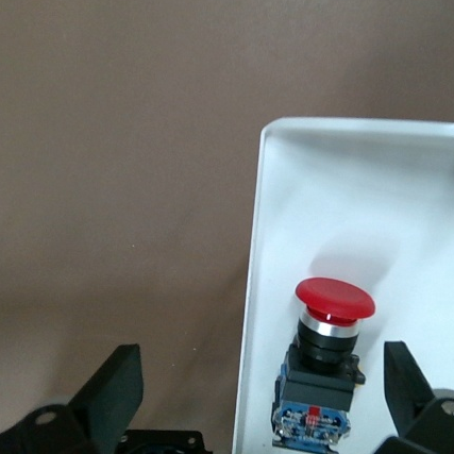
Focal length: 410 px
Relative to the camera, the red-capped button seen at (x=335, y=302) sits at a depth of 19.6 centimeters.
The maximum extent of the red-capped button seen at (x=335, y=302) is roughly 3.9 centimeters.
